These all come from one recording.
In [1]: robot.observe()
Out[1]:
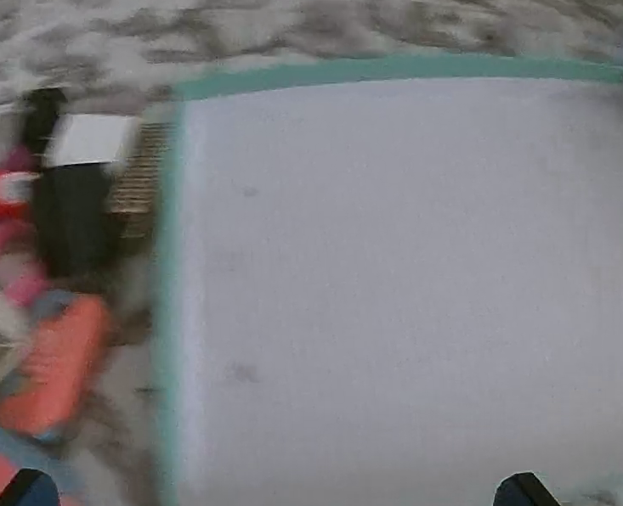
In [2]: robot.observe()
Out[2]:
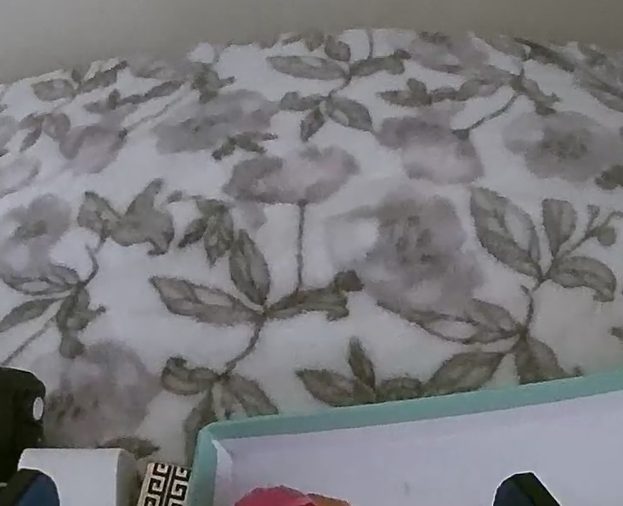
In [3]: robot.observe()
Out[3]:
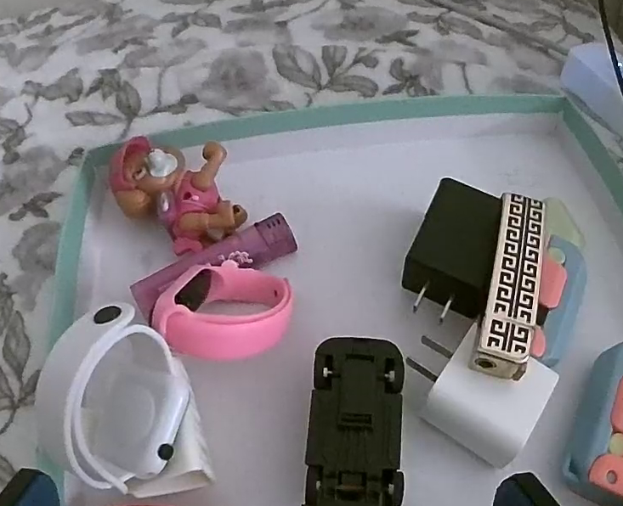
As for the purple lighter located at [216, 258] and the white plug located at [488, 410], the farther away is the purple lighter.
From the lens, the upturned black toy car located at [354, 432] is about eighteen centimetres away.
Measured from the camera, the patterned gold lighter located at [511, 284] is nineteen centimetres away.
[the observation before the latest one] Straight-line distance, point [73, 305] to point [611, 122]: thirty-three centimetres.
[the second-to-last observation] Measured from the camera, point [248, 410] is twenty centimetres away.
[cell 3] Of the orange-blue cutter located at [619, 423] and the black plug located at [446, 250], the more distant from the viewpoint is the black plug.
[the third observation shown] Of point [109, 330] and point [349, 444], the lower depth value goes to point [109, 330].
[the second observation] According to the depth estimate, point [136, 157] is thirty-one centimetres from the camera.
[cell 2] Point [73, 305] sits twenty-four centimetres from the camera.
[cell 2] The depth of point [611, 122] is twenty-eight centimetres.
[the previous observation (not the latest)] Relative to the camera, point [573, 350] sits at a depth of twenty centimetres.
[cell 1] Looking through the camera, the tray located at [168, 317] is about twenty centimetres away.
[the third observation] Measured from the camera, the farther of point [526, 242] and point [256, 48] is point [256, 48].
